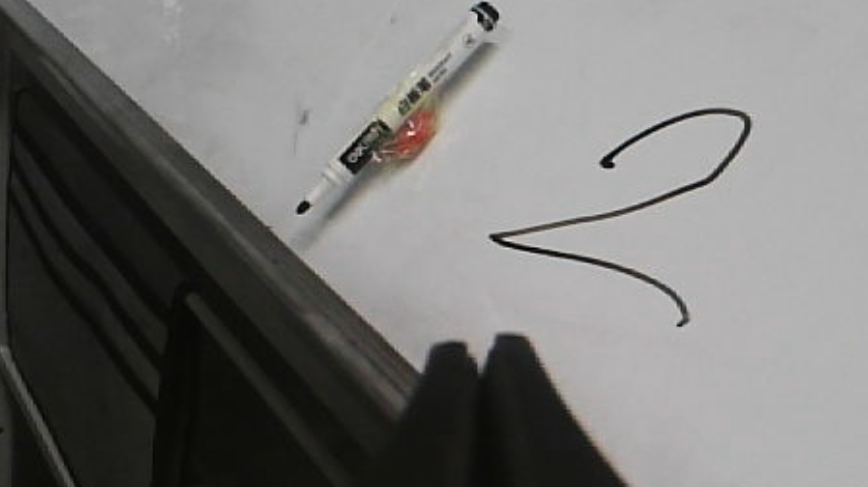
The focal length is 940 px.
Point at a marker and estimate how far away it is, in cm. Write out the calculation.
Location: (464, 41)
Opposite edges: (298, 213), (493, 9)
Apparent span = √((493 - 298)² + (213 - 9)²) = 282 px
True span ≈ 13.6 cm
Distance = focal length · true span / apparent span = 940 · 13.6 / 282 = 45.3 cm
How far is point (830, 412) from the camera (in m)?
0.306
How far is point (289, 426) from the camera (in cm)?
52.2
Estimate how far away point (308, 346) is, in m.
0.426
